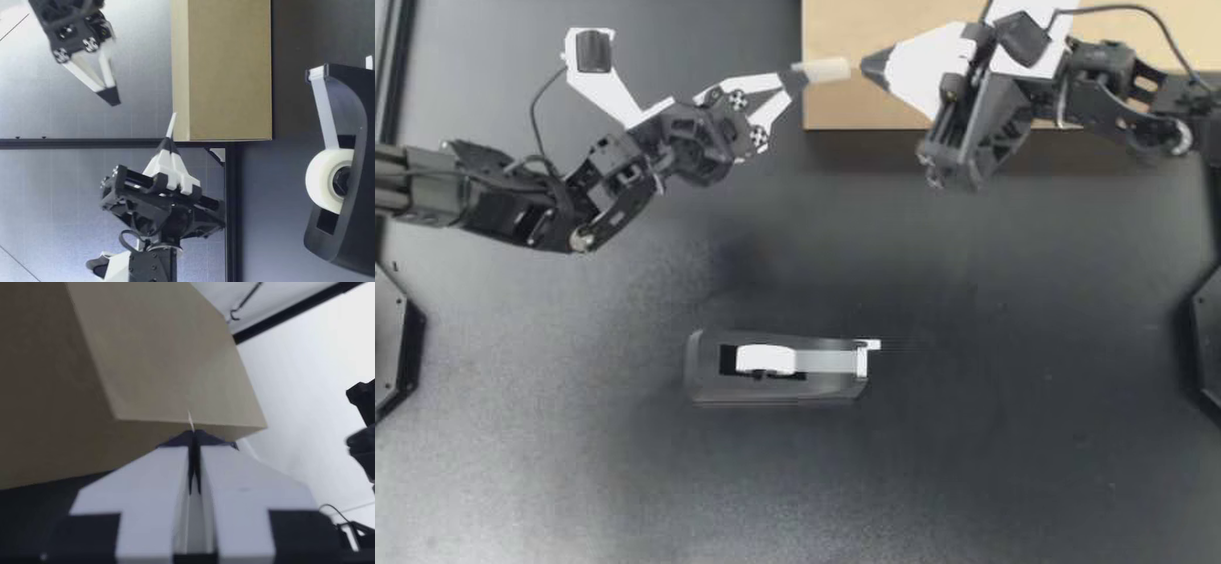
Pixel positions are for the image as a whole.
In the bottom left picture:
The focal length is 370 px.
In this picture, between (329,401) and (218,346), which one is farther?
(329,401)

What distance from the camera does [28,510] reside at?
264 millimetres

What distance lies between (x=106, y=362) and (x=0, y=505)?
13.1cm

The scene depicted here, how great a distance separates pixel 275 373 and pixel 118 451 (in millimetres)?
544

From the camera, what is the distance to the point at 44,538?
0.267 meters

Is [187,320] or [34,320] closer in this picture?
[34,320]

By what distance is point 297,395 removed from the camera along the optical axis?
0.767m

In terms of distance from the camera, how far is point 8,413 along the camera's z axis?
20.2 cm

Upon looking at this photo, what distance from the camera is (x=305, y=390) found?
29.86 inches

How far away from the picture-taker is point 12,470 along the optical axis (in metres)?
0.224

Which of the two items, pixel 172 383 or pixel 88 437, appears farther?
pixel 172 383

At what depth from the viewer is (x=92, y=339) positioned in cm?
18.8

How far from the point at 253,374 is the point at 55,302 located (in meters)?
0.606

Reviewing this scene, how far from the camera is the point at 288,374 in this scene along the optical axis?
75.2 cm

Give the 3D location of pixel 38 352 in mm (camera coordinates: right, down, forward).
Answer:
(-83, -36, 194)

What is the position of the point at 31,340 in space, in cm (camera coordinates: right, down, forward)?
(-8.8, -4.2, 19.5)

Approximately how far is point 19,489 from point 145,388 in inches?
4.90

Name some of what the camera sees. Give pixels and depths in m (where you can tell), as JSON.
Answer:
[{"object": "tape", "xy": [191, 420]}, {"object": "box", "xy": [146, 358], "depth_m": 0.239}]
